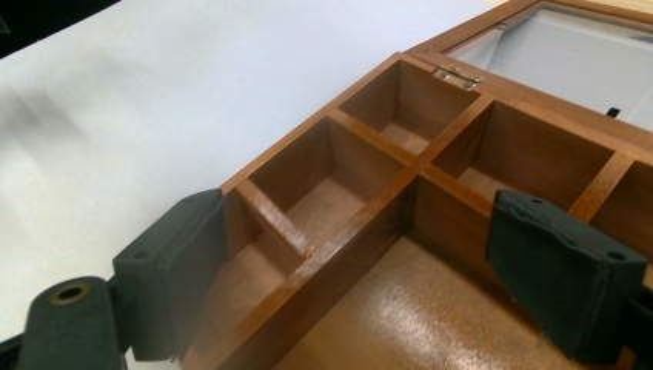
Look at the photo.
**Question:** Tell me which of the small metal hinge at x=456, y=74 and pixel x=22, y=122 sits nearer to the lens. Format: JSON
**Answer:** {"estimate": "small metal hinge at x=456, y=74"}

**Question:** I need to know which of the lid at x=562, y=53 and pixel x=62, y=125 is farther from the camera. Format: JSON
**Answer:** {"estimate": "pixel x=62, y=125"}

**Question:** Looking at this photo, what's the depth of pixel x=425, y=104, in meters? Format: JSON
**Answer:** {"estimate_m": 0.214}

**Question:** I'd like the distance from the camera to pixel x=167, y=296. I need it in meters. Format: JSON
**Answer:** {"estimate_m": 0.065}

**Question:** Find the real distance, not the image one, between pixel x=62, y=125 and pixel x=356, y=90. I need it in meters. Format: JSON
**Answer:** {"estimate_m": 0.297}

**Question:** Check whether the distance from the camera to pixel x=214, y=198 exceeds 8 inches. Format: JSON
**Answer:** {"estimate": false}

